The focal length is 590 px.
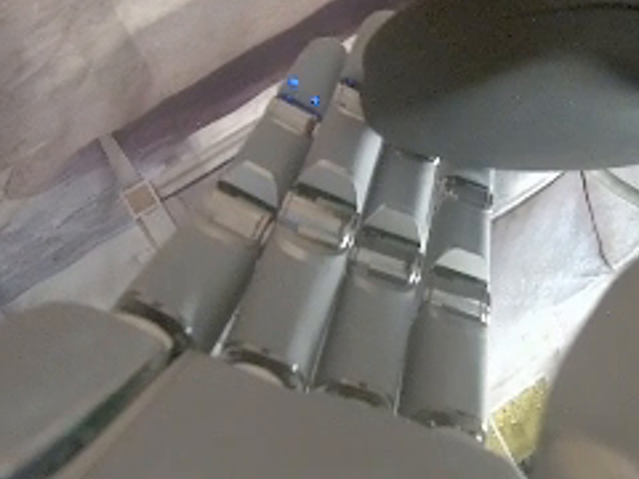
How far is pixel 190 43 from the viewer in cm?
54.7

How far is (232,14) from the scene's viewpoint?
0.546 meters

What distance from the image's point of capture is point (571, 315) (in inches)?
25.50

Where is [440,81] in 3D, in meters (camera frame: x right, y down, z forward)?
(0.024, -0.028, 0.112)

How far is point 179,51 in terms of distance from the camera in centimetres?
54.7

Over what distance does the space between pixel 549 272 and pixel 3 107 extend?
54.4cm

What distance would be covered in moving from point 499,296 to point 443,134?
512mm

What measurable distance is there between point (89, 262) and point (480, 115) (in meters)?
0.529

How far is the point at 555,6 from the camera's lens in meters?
0.098

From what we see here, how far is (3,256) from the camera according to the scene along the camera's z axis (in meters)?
0.589

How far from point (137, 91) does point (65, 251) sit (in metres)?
0.154

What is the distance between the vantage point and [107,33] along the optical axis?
544 mm

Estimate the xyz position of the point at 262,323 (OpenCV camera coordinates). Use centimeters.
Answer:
(-0.9, 1.4, 10.5)

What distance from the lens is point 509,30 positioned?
4.02 inches

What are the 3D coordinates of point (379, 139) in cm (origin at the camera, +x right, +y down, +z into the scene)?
(1.4, -2.1, 13.2)

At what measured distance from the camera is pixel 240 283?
10.9cm

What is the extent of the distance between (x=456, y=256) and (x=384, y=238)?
0.018 meters
